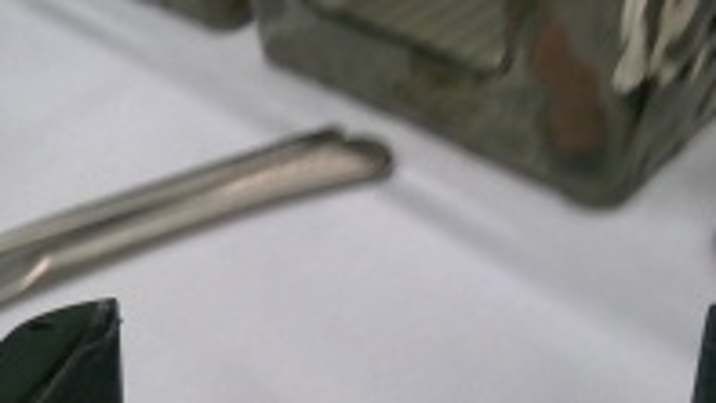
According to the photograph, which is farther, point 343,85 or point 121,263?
point 343,85

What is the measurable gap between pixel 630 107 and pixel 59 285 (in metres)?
0.16

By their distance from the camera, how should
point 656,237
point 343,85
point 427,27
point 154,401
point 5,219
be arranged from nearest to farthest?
point 154,401, point 656,237, point 5,219, point 343,85, point 427,27

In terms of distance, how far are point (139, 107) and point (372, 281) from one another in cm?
12.8

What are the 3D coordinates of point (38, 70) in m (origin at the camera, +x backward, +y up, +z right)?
(-0.321, 0.052, -0.129)

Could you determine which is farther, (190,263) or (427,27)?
(427,27)

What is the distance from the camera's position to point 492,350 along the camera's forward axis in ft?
0.62

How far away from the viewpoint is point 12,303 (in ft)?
0.71

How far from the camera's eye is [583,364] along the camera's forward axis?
18.2 cm

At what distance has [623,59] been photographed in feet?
0.62

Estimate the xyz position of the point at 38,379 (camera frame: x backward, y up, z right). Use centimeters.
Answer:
(-7.3, -1.7, -3.0)

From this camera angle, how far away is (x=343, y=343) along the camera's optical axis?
7.66 inches

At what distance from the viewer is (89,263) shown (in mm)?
223

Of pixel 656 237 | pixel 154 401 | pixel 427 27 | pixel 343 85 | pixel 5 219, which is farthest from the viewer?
pixel 427 27

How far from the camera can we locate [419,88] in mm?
245

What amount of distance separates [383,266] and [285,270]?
1.06 inches

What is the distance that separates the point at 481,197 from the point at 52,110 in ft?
0.55

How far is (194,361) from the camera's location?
196mm

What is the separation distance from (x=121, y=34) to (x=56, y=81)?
0.04m

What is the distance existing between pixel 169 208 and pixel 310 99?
0.228ft

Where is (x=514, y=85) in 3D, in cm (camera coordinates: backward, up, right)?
(-21.5, 3.0, 4.1)

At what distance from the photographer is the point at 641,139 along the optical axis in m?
0.21

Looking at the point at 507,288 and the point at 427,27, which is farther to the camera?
the point at 427,27
